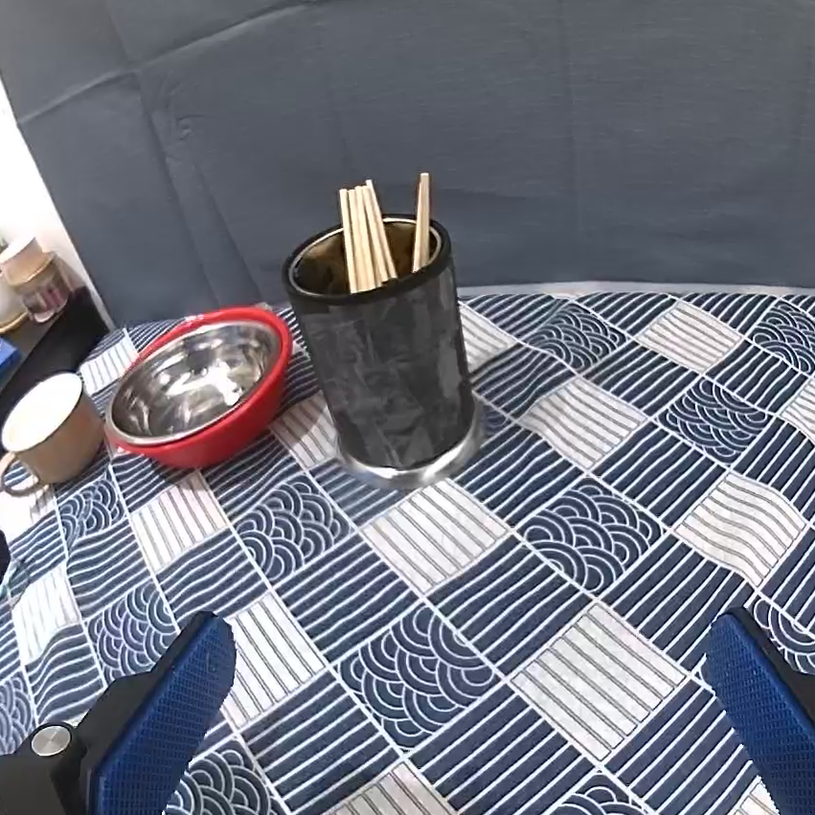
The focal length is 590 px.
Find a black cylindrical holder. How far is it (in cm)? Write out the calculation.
Location: (391, 371)
Endpoints: (314, 366), (464, 343)
Size in the image = sqrt((464 - 314)^2 + (366 - 343)^2) = 152 px
Real size: about 9.7 cm
Distance = focal length * real size / size in the image = 590 * 9.7 / 152 = 37.7 cm
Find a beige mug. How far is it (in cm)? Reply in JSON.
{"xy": [51, 428], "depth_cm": 43.2}
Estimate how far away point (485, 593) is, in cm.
36.0
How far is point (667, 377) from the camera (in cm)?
46.9
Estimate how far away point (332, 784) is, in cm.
28.7
